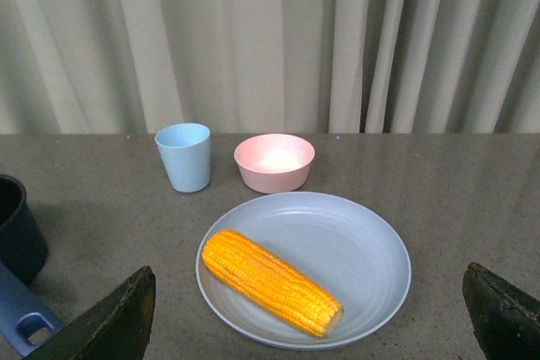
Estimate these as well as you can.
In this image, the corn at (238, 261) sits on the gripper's left.
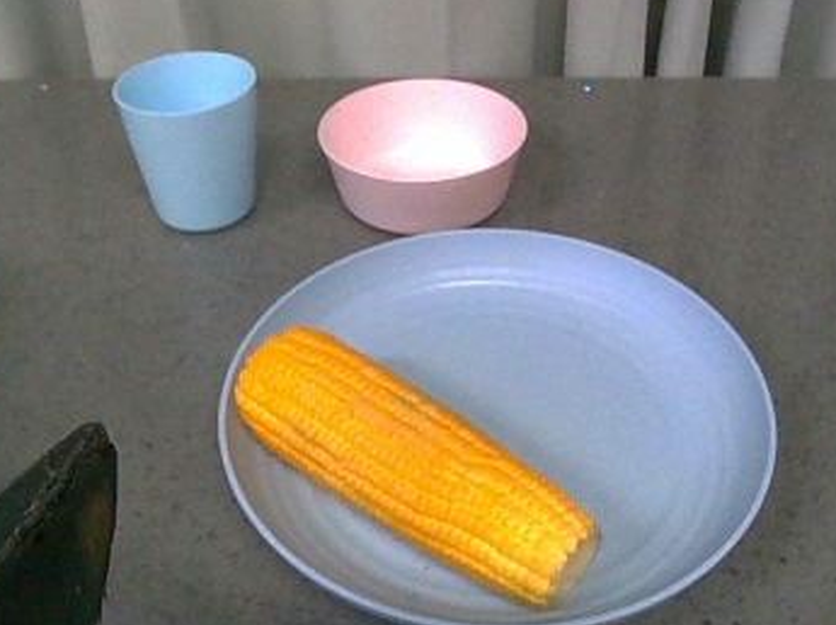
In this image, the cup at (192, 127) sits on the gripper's left.
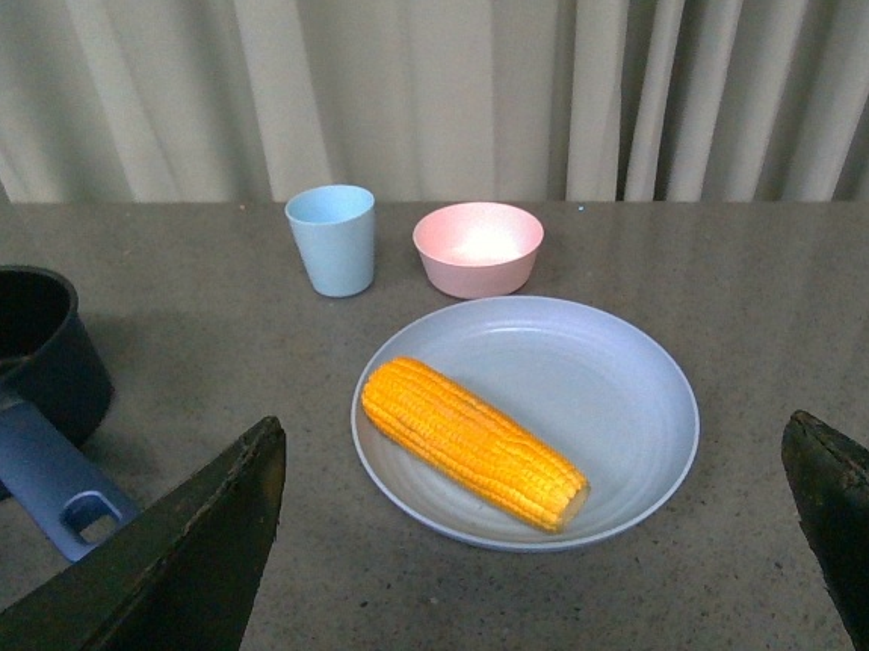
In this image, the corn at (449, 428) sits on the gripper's left.
